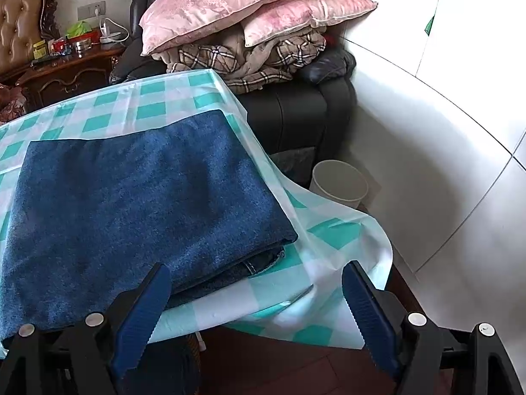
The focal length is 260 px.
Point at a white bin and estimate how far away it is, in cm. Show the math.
Position in the image: (340, 182)
Opposite edges: (312, 171), (368, 193)
Span in the image = sqrt((368 - 312)^2 + (193 - 171)^2) = 60 px
Physical span: about 23.8 cm
Depth = focal length * physical span / span in the image = 260 * 23.8 / 60 = 103.1 cm
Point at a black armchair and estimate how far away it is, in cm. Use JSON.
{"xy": [298, 107], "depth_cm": 85.5}
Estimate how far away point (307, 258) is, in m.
0.252
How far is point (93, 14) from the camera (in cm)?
99.5
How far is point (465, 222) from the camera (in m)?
0.605
